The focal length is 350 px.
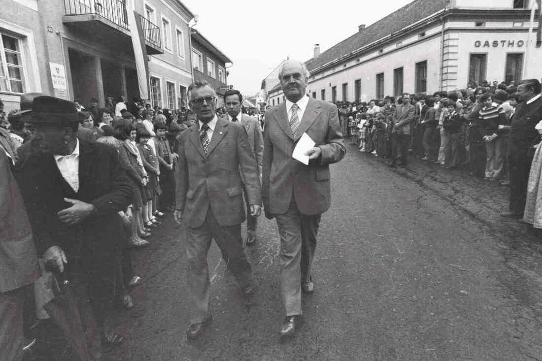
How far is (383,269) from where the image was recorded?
386cm

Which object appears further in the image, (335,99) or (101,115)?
(335,99)

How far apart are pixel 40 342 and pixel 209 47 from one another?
2690 centimetres

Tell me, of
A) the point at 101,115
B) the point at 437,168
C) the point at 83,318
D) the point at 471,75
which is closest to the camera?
the point at 83,318

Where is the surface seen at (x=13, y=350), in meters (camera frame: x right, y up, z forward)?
(-1.53, -1.01, 2.08)

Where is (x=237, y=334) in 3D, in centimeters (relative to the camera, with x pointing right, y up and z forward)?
(-27, -124, 283)

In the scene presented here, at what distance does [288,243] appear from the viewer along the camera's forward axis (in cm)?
294

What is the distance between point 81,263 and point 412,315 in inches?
104

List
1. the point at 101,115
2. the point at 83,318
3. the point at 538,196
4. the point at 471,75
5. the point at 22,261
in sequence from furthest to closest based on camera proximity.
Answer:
the point at 471,75
the point at 101,115
the point at 538,196
the point at 83,318
the point at 22,261

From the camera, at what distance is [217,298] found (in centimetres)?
343

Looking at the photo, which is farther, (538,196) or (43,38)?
(43,38)

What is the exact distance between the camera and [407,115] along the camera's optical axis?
9992 millimetres

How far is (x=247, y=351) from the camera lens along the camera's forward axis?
261 centimetres

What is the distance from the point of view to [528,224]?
15.8 feet

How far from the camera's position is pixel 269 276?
12.6 feet

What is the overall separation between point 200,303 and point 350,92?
105 feet

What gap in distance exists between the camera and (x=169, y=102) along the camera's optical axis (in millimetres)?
18922

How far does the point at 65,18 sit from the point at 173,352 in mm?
10685

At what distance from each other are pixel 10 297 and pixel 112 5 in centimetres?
1294

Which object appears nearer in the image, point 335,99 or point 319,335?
point 319,335

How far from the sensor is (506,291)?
10.9 feet

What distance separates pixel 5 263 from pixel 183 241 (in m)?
3.17

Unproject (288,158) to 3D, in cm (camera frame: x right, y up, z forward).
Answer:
(15, 18, 299)
